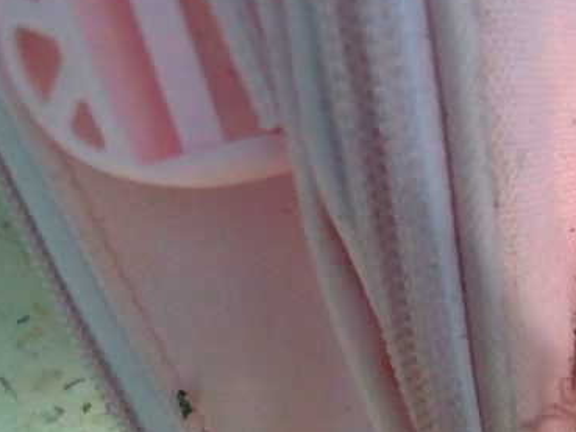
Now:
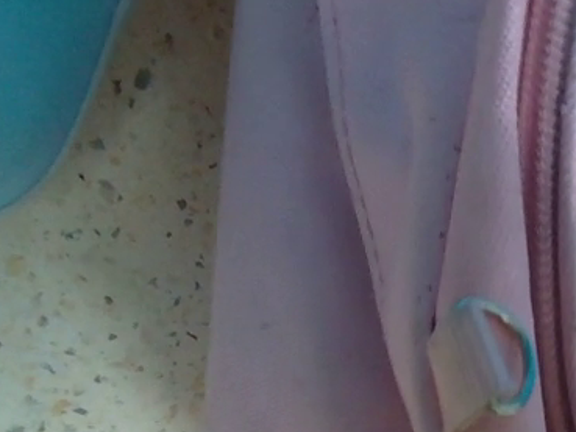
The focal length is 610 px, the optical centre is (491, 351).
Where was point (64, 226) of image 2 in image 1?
out of view
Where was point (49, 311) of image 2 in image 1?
out of view
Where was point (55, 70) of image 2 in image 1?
out of view
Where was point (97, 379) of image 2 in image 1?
out of view
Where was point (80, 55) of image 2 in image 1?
out of view
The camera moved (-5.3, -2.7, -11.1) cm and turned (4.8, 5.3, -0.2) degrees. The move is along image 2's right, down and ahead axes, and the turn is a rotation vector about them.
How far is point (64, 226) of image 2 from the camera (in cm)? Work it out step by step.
Match in image 1: out of view, so can't triangulate
Estimated depth: about 13.3 cm
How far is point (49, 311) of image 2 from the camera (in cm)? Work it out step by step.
Match in image 1: out of view, so can't triangulate
Estimated depth: about 13.2 cm
